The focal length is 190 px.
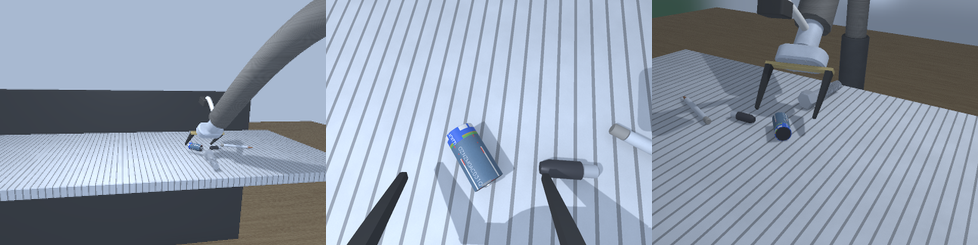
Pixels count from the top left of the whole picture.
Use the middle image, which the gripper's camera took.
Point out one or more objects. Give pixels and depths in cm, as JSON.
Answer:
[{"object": "plug", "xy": [568, 169], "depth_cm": 15.1}, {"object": "battery", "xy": [473, 156], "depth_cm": 14.6}]

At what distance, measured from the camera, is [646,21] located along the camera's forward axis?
0.680ft

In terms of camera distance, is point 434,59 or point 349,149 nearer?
point 349,149

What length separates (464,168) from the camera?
149mm

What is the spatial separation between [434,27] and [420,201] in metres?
0.183

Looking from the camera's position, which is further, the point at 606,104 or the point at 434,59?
the point at 434,59

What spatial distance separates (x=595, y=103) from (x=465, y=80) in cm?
12.9

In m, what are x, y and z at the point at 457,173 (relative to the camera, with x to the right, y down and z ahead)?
(-0.027, 0.045, 0.168)

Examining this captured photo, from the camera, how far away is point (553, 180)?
163mm

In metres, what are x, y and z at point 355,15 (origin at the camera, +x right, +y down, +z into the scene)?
(-0.160, -0.128, 0.229)

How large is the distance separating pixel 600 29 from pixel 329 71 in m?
0.296

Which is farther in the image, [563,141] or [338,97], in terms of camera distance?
[338,97]

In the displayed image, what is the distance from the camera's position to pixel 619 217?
0.152 meters

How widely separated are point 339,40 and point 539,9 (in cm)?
23.0

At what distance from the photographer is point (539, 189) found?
16.1 centimetres

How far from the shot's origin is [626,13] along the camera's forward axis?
8.33 inches

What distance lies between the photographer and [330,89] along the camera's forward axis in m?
0.199

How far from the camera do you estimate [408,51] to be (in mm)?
210
